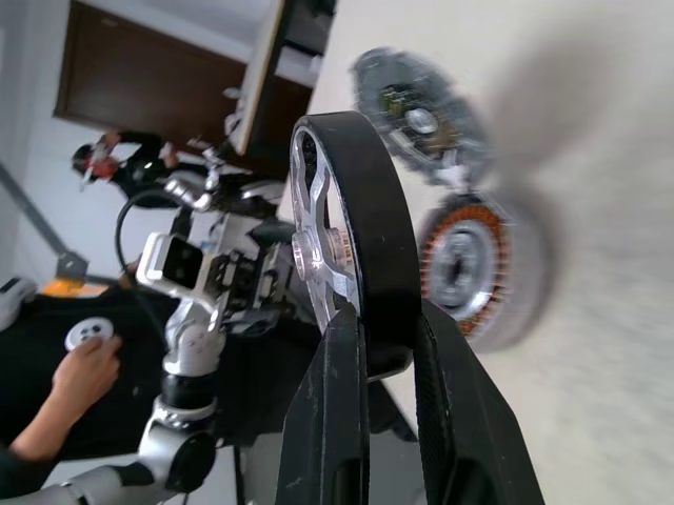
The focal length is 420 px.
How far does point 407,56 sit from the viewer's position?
0.605 ft

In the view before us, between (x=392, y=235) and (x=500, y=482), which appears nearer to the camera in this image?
(x=500, y=482)

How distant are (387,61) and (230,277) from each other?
210mm

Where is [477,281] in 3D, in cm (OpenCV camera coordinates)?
(6.7, 1.3, 19.2)

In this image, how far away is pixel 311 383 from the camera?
7.2 centimetres

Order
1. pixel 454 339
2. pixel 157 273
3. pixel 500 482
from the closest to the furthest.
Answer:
pixel 500 482
pixel 454 339
pixel 157 273

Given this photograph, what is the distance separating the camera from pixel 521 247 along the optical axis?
0.602ft

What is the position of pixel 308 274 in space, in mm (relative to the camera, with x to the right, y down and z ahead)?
(-9, 8, 152)

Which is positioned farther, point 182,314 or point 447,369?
point 182,314

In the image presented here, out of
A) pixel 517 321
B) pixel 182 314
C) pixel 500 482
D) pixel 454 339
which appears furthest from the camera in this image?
pixel 182 314

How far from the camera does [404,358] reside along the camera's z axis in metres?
0.09

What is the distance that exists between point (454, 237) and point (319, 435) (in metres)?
0.16

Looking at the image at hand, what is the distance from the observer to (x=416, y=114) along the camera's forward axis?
202 millimetres

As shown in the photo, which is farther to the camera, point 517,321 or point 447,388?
point 517,321

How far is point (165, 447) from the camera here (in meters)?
0.40

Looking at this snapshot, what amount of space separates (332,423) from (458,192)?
173mm

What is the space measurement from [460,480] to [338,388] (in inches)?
0.90

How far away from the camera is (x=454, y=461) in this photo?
0.06 metres

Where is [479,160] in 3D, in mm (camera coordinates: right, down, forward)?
(71, -44, 200)

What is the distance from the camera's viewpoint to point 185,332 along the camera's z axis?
38.3 cm

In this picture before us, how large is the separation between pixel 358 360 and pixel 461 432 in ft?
0.07

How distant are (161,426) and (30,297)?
55.5cm

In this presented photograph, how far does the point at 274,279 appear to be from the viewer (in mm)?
347
